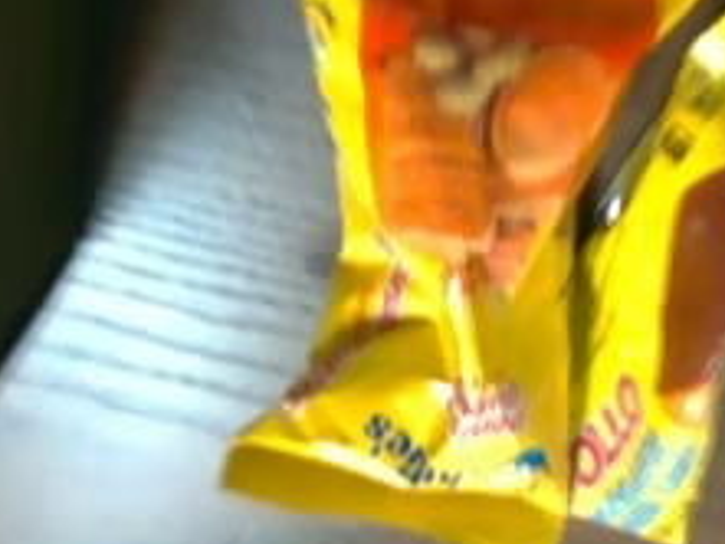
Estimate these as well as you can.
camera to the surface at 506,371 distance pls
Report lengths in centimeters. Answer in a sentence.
The depth of the surface at 506,371 is 17.6 cm.

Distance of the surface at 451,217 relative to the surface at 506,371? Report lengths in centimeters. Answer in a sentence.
The actual distance between the surface at 506,371 and the surface at 451,217 is close to 3.2 cm.

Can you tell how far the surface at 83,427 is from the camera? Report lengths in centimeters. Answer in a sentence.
In this image, the depth of the surface at 83,427 is roughly 23.4 cm.

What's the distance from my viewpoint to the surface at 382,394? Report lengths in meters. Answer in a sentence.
Along the camera's viewing axis, the surface at 382,394 is 0.182 m out.

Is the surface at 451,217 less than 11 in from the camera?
yes

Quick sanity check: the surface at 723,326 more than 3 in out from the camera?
yes

